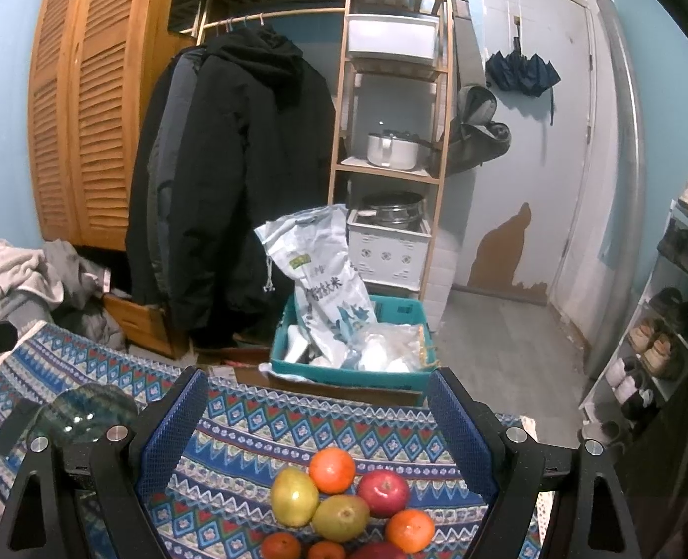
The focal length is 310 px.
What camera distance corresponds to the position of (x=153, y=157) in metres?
0.587

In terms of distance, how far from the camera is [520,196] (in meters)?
1.403

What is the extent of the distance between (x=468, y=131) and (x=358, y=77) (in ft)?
1.467

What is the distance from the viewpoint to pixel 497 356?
3.990 ft

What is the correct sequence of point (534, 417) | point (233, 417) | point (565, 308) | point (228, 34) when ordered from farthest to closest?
point (565, 308) > point (534, 417) > point (228, 34) > point (233, 417)

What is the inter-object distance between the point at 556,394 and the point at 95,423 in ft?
4.910

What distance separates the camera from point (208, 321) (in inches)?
28.36

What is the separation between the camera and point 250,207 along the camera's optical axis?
0.650 metres

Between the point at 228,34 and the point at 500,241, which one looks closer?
the point at 228,34

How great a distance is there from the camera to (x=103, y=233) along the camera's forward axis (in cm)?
77.2

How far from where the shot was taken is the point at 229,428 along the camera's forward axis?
0.409 m

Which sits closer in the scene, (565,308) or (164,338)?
(164,338)

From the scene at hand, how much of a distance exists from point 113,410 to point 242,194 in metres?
0.517

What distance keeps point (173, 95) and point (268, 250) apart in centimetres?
46.5

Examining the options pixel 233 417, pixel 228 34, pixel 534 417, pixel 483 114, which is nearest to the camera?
pixel 233 417

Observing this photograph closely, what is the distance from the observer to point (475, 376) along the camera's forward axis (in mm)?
1103

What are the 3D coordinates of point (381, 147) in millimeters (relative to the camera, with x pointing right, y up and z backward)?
(104, 352, -762)

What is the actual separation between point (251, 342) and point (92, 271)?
694mm

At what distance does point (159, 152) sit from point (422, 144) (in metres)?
0.693

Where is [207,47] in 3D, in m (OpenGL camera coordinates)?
(-0.315, 0.569, -0.530)

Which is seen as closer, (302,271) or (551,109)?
(302,271)

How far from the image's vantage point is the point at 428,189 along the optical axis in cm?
100.2

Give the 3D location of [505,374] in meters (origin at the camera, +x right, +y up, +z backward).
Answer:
(0.683, -0.387, -1.110)
